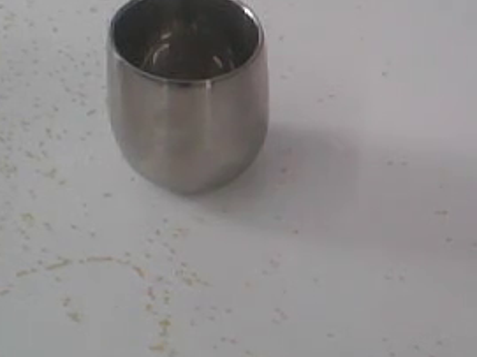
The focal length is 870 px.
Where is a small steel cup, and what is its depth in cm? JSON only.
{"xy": [189, 94], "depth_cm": 36.1}
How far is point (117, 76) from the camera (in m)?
0.370
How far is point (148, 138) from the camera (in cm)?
38.3
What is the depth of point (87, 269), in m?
0.389
